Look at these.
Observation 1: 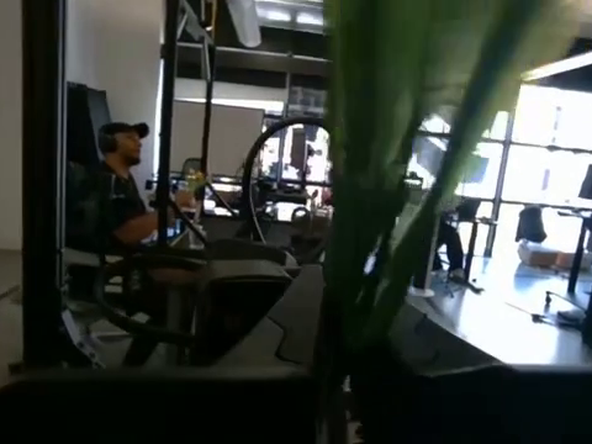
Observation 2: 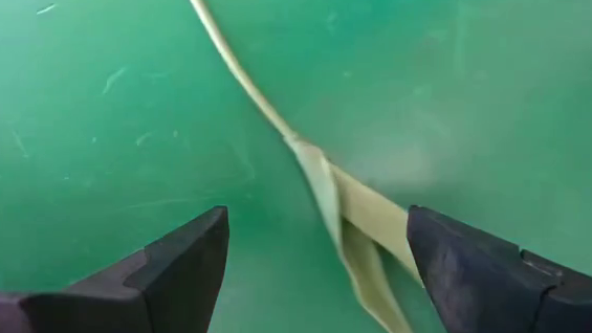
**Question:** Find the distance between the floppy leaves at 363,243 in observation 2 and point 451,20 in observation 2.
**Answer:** About 0.11m.

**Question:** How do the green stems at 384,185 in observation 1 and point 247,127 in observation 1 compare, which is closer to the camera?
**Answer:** The green stems at 384,185 in observation 1.

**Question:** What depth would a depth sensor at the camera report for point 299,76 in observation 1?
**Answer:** About 4.48m.

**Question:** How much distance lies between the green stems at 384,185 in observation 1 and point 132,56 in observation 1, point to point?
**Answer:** About 4.93m.

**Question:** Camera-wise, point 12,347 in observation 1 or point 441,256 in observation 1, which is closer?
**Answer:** Point 12,347 in observation 1.

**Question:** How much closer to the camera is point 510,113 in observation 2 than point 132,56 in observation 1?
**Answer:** 4.14m.

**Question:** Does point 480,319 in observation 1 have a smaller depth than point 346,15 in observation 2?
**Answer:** No.

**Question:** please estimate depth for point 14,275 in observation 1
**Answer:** About 3.44m.

